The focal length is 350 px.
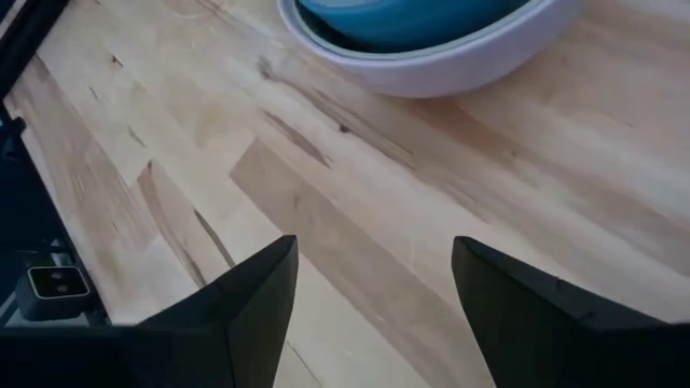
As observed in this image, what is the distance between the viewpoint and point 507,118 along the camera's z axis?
0.226 metres

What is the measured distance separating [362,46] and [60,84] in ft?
1.726

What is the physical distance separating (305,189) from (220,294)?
0.215 metres

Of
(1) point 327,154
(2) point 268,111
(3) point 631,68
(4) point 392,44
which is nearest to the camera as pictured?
(4) point 392,44

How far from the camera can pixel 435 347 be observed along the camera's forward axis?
0.704 ft

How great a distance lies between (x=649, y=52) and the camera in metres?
0.201

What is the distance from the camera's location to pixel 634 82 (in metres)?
0.200

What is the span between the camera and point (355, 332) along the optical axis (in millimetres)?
238

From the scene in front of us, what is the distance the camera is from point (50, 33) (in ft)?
1.802

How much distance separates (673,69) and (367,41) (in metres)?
0.173

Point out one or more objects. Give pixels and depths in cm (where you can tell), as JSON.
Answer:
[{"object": "large bowl", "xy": [432, 59], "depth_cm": 15.8}, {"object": "light blue bowl", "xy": [410, 16]}]

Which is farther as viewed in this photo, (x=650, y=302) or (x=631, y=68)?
(x=631, y=68)

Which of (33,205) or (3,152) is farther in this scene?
(3,152)

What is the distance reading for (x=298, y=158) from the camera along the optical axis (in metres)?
0.290

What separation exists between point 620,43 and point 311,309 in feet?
0.862

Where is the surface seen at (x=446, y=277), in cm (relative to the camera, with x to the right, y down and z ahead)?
(6.4, 5.2, 22.1)

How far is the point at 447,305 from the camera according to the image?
0.217 metres

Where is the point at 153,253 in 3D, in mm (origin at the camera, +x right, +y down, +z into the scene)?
(-187, 56, 338)
